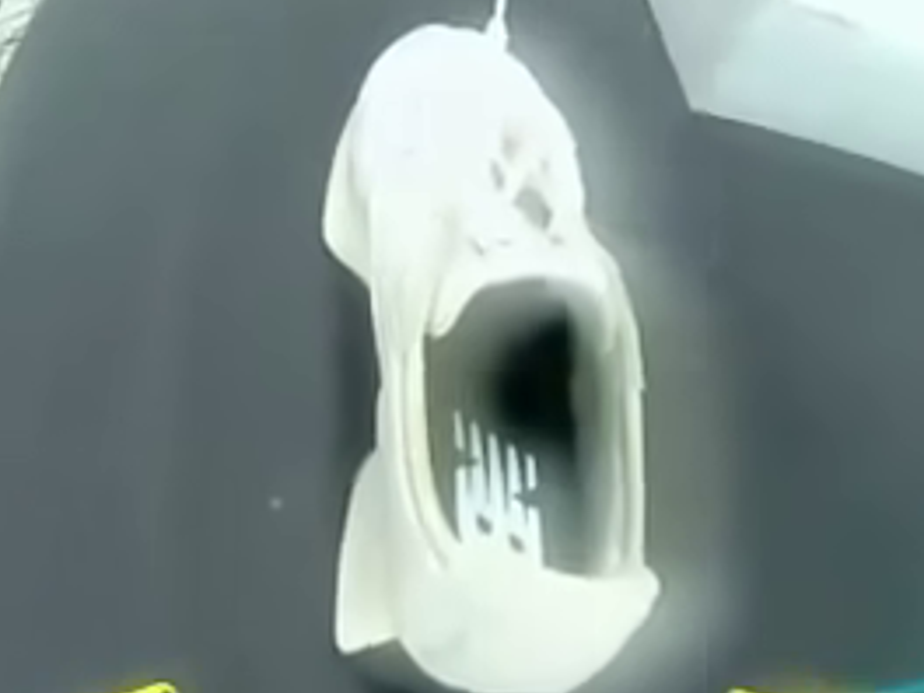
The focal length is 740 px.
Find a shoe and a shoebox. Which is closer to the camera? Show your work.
Shoe: at (449, 582), depth: about 18.1 cm
Shoebox: at (820, 22), depth: about 31.9 cm
Compare the depths: 18.1 < 31.9
Answer: shoe
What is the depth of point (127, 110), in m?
0.315
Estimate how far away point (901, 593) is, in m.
0.318
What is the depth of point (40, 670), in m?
0.229
